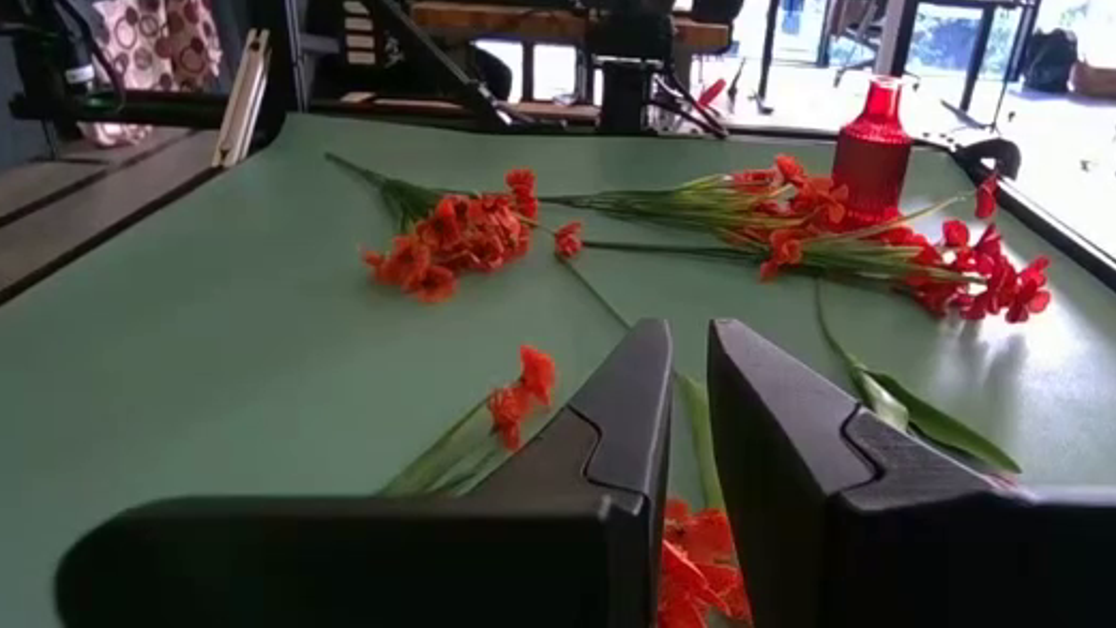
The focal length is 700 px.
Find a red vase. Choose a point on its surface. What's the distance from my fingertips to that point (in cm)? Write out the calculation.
Where the fingertips would meet: at (706, 358), depth ≈ 10.9 cm
Red vase: at (870, 144), depth ≈ 55.6 cm
Ahead = object depth - fingertip depth = 55.6 - 10.9 = 44.7 cm
Right of the fingertips ≈ 17.4 cm
Down from the fingertips ≈ -9.4 cm
Total distance = √(ahead² + right² + down²) = √(44.7² + 17.4² + (-9.4)²) = 48.9 cm
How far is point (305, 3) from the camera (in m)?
0.73
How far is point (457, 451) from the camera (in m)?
0.32
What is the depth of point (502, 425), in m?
0.34
